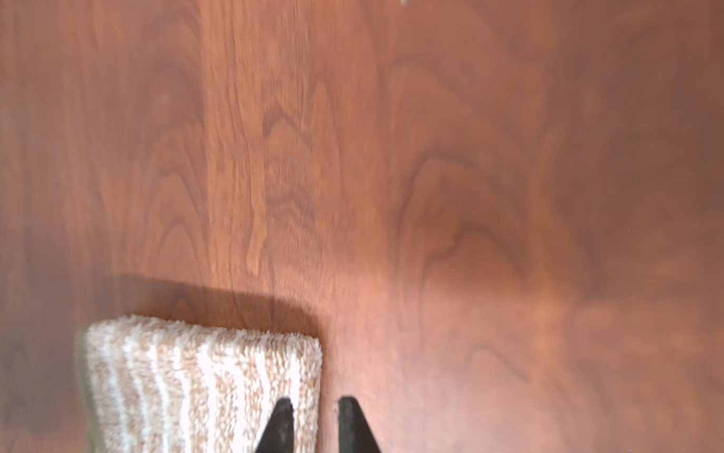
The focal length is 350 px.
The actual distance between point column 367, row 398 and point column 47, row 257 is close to 8 inches.
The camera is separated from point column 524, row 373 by 6 inches.
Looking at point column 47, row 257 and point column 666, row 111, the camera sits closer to point column 666, row 111.
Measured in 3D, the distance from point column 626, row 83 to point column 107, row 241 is 10 inches.
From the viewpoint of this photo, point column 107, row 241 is 8 inches away.
